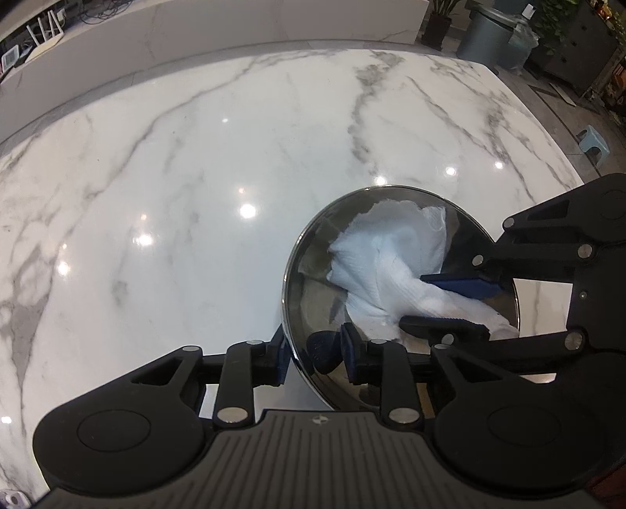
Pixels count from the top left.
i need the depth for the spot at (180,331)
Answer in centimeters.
Around 17.8 centimeters.
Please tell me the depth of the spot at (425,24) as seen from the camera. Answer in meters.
Around 1.191 meters.
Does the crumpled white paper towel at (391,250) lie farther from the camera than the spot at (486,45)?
Nope.
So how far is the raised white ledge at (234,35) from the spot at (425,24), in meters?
Around 1.084 meters.
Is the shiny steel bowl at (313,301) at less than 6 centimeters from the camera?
Nope.
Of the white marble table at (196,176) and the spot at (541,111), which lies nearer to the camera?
The white marble table at (196,176).
